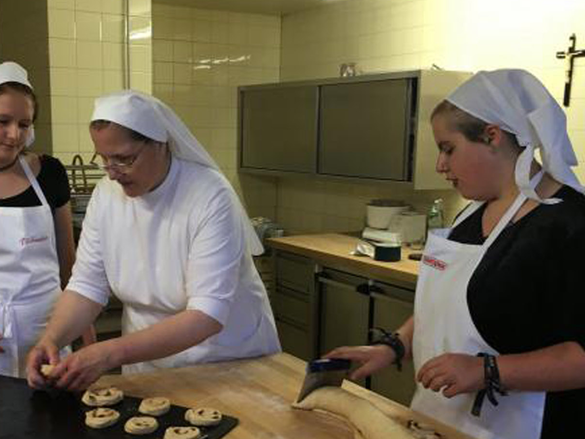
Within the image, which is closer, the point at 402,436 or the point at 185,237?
the point at 402,436

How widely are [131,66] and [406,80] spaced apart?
1.44 metres

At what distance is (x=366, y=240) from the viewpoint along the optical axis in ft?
13.1

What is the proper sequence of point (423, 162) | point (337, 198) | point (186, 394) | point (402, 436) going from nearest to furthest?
point (402, 436) → point (186, 394) → point (423, 162) → point (337, 198)

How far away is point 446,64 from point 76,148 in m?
2.03

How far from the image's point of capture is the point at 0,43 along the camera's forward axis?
4.24 meters

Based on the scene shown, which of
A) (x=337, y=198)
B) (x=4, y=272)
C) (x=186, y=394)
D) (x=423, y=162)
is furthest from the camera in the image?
(x=337, y=198)

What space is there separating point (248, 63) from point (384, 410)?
4010 mm

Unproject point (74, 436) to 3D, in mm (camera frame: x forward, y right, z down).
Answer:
(1248, -399, 397)

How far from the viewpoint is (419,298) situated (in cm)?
163

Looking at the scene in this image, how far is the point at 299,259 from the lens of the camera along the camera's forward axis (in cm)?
391

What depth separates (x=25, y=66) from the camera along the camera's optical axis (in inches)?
153

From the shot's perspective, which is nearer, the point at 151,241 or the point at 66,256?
the point at 151,241

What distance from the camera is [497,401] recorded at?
4.76ft

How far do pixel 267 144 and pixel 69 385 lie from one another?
3.38m

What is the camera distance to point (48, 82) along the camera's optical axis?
11.5 ft

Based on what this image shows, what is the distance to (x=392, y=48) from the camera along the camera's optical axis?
4.19 meters

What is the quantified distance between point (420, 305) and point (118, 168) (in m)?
0.76

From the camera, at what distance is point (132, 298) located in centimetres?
172

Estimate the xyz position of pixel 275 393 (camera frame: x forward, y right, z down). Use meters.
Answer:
(1.51, -0.04, 0.38)

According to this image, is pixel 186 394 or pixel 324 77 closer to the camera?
pixel 186 394

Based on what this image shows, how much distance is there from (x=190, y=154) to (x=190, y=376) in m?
0.54

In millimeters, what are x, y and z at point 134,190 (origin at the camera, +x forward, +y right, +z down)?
(1679, -384, -72)
